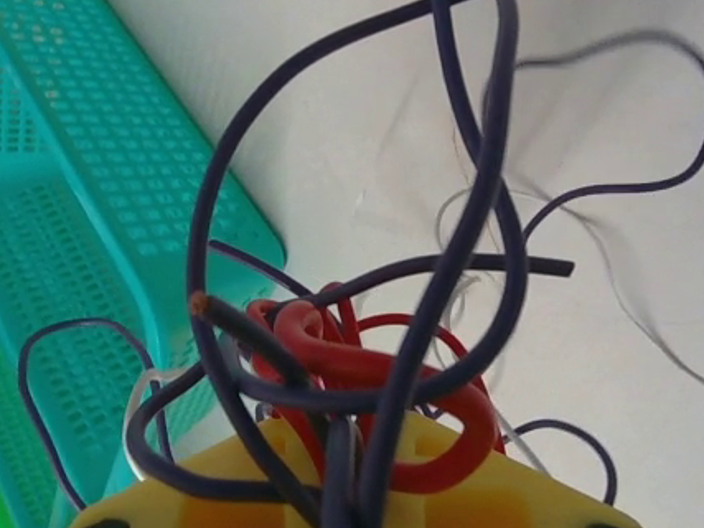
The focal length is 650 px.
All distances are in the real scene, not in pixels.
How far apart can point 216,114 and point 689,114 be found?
0.271m

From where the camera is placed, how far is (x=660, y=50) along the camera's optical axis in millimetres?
196

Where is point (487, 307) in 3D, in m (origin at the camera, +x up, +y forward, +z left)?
(-0.018, 0.278, -0.057)

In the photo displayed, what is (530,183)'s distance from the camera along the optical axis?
0.802 feet

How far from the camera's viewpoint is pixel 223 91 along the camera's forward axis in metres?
0.377

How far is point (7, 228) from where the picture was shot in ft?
1.798

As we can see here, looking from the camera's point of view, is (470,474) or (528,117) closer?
(470,474)

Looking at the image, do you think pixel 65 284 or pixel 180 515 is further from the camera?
pixel 65 284

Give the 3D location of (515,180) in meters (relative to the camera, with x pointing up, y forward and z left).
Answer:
(0.032, 0.249, -0.063)

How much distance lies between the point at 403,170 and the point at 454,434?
0.708ft

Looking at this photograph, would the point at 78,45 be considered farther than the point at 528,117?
Yes

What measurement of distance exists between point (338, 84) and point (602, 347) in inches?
6.48

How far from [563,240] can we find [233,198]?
0.645ft

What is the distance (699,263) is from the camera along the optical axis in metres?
0.207

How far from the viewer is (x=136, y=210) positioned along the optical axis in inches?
12.42

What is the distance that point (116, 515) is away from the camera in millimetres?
66

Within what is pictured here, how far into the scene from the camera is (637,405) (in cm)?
23.9
